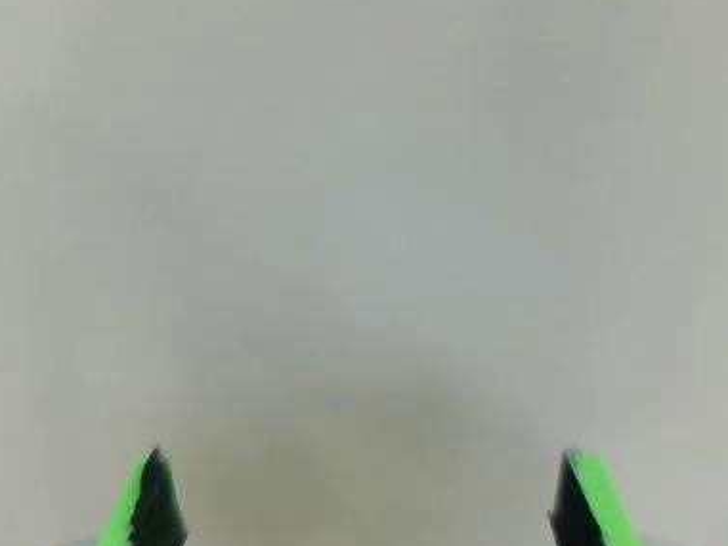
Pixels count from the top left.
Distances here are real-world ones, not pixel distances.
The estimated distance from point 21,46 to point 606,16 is 10.5 in.
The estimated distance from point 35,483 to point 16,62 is 7.3 in.
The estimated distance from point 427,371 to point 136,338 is 4.7 in.
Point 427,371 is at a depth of 11.1 in.
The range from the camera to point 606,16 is 11.7 in.
